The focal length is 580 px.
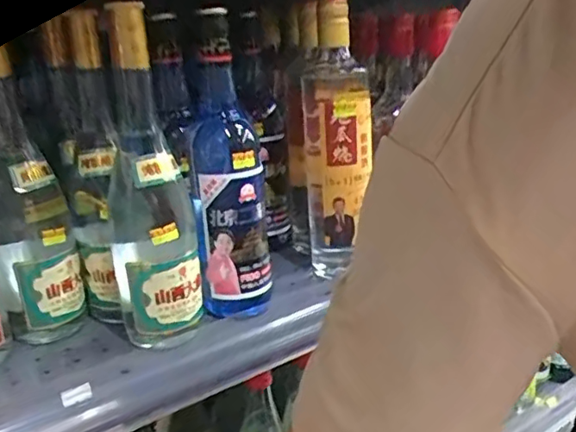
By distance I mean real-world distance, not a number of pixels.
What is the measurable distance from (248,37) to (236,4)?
38 millimetres

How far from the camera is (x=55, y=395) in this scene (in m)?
0.418

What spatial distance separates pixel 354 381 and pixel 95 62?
1.164ft

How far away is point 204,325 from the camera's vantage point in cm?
49.0

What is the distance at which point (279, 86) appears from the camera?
25.98 inches

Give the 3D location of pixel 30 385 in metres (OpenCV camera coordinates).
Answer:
(-0.196, 0.129, 0.433)

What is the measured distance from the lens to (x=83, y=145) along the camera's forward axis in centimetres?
56.4

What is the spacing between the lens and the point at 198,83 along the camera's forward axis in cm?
58.2

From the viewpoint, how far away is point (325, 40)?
535mm

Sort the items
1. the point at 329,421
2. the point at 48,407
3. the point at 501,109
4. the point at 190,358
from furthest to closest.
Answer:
1. the point at 190,358
2. the point at 48,407
3. the point at 329,421
4. the point at 501,109

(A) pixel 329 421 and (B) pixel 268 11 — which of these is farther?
(B) pixel 268 11

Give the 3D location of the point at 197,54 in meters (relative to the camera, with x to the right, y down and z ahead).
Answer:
(-0.088, -0.156, 0.569)

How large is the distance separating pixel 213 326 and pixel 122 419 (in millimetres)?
104

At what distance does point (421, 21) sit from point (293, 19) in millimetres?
165

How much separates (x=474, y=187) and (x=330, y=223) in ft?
1.229

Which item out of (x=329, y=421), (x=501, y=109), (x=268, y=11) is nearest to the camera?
(x=501, y=109)

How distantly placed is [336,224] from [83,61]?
27.4 cm

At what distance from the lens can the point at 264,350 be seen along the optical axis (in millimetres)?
517

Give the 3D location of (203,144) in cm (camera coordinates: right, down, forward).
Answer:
(-6.9, -5.8, 47.5)

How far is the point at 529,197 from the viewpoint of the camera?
201 mm

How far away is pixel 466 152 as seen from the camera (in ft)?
0.676

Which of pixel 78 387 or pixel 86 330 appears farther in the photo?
pixel 86 330

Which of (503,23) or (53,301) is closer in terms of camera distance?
(503,23)
